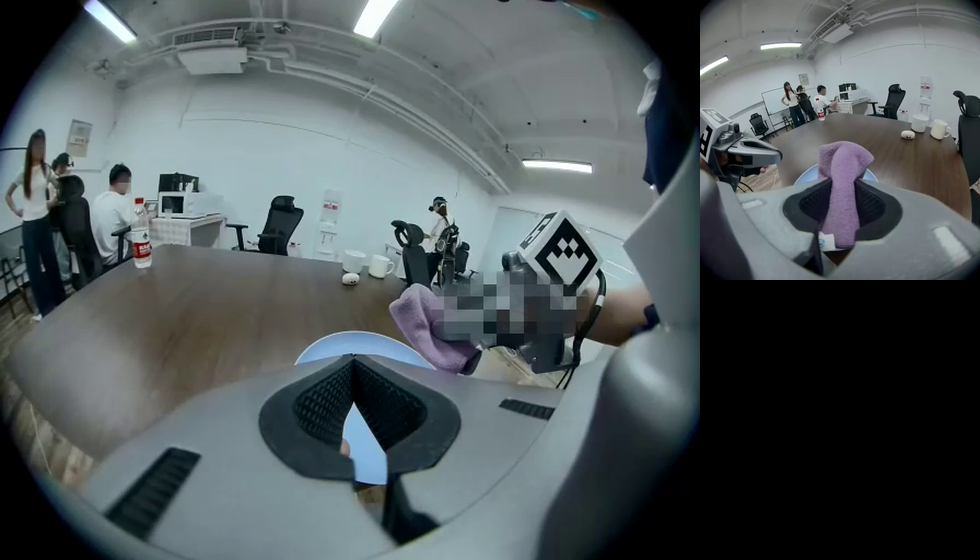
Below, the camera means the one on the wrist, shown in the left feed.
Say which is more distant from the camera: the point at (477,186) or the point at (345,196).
the point at (477,186)
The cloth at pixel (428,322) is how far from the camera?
about 0.18 meters
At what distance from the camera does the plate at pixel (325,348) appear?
about 0.28 meters
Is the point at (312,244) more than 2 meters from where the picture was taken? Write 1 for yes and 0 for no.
1
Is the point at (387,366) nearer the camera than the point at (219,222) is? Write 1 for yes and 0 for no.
1
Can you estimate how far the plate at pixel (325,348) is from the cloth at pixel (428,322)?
about 0.19 meters
